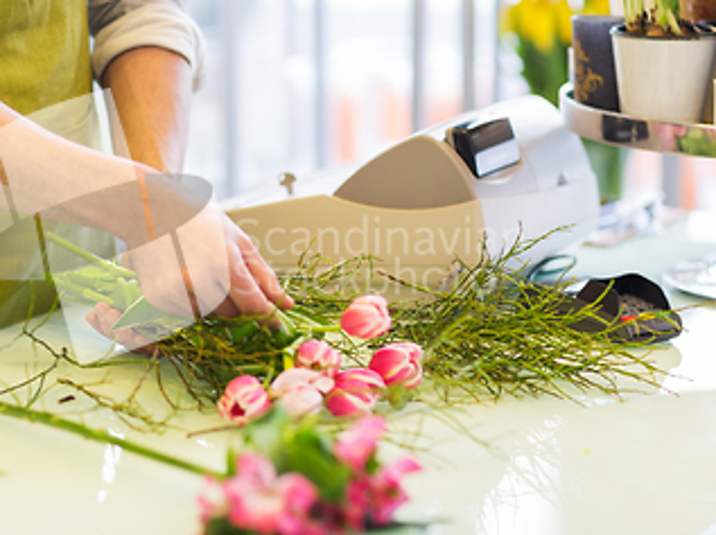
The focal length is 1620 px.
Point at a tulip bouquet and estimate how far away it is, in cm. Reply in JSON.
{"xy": [387, 344], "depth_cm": 158.1}
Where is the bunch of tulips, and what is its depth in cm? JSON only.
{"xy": [303, 486], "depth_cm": 119.3}
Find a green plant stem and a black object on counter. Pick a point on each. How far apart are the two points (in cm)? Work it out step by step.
Green plant stem: pixel (21, 411), depth ≈ 140.0 cm
Black object on counter: pixel (631, 308), depth ≈ 165.6 cm
Gap across the image ≈ 59.3 cm
Depth gap = 165.6 − 140.0 = 25.6 cm
Distance = √(gap across the image² + depth gap²) = √(59.3² + 25.6²) = 64.6 cm
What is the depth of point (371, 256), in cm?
170.8
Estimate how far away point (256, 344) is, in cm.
149.2
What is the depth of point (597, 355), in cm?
157.2
